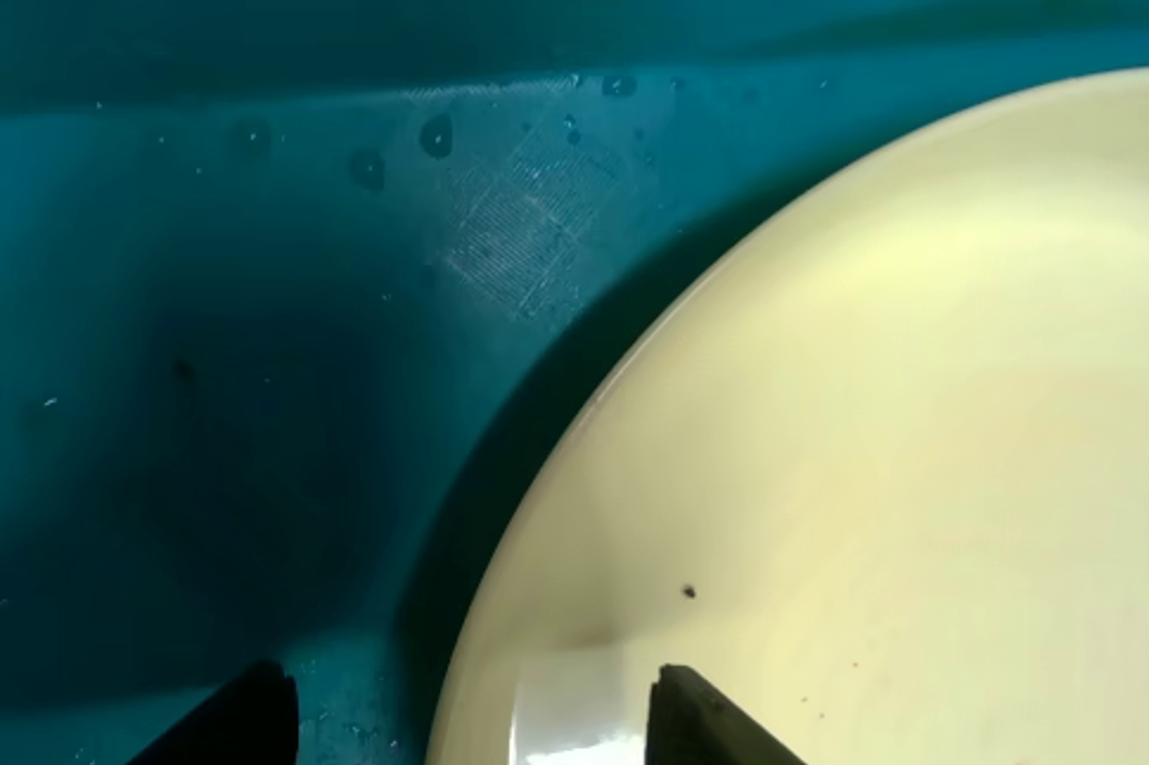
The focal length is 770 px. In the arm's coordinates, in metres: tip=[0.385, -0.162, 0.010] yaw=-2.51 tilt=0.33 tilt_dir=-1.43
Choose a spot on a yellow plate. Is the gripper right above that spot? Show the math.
Yellow plate: at (891, 448)
Going straight down, the gripper lands at: (455, 663)
Offset right in the picture: about 0.064 m
Offset up in the picture: about 0.028 m
Picture right, in the arm's axes = (cos(yaw), sin(yaw)) = (cos(-2.51), sin(-2.51)) = (-0.807, -0.590)
Picture up, in the arm's axes = (-sin(yaw), cos(yaw)) = (0.590, -0.807)
Move = offset right * picture right + offset up * picture up = 0.064 * (-0.807, -0.590) + 0.028 * (0.590, -0.807) = (-0.035, -0.060) m
Target = tip + move = (0.385, -0.162) + (-0.035, -0.060) = (0.350, -0.222) m
Distance to move = sqrt((-0.035)^2 + (-0.060)^2) = 0.069 m
Lined up (within 0.02 m)? 0.069 >= 0.02, so no
